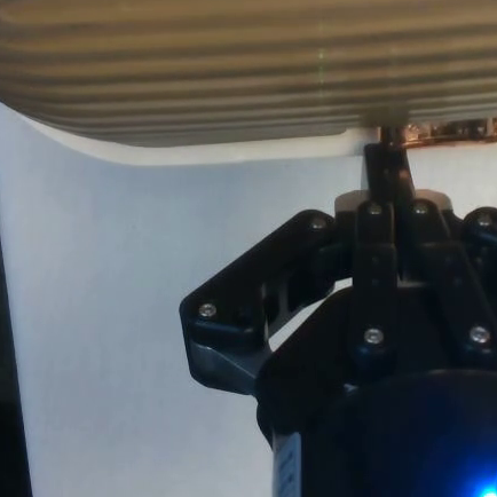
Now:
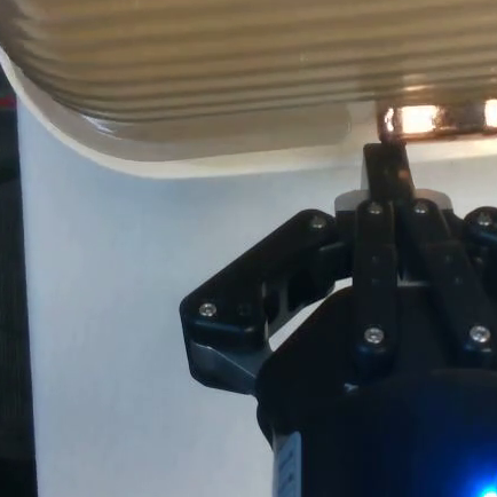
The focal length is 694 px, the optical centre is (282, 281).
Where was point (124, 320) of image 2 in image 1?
[115, 299]
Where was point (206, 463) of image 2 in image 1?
[208, 445]
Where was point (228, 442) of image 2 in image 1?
[230, 425]
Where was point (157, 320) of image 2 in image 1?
[151, 299]
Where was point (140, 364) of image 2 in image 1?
[134, 345]
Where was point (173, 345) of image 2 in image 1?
[169, 326]
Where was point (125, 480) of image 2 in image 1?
[123, 461]
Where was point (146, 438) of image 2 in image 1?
[143, 420]
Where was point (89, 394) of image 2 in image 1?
[82, 375]
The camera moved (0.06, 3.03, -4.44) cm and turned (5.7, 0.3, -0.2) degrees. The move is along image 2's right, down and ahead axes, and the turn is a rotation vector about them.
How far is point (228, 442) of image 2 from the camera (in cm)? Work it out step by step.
In image 1: (230, 425)
Lens distortion: small
Without the rotation = (230, 425) rotated by (-5.7, -0.3, 0.2) degrees = (224, 499)
Parallax in y = 499 - 442 = 57 px
Pixels from centre = 499 - 281 = 218 px
Depth = (focal length * move down - pixels from centre * move ahead) / parallax = (694 * 3.03 - 218 * (-4.44)) / 57 = (2102.82 - (-967.92)) / 57 = 3070.74 / 57 = 53.9 cm
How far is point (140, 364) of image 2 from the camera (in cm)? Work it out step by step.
In image 1: (134, 345)
Lens distortion: small
Without the rotation = (134, 345) rotated by (-5.7, -0.3, 0.2) degrees = (128, 415)
Parallax in y = 415 - 364 = 51 px
Pixels from centre = 415 - 281 = 134 px
Depth = (focal length * move down - pixels from centre * move ahead) / parallax = (694 * 3.03 - 134 * (-4.44)) / 51 = (2102.82 - (-594.96)) / 51 = 2697.78 / 51 = 52.9 cm
